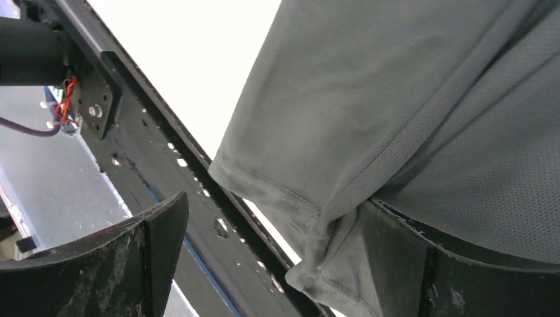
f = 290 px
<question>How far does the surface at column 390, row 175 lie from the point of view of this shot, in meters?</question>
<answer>Roughly 0.133m.</answer>
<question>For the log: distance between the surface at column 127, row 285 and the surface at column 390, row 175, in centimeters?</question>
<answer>About 11.3cm apart.</answer>
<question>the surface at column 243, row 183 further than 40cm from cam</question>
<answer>no</answer>
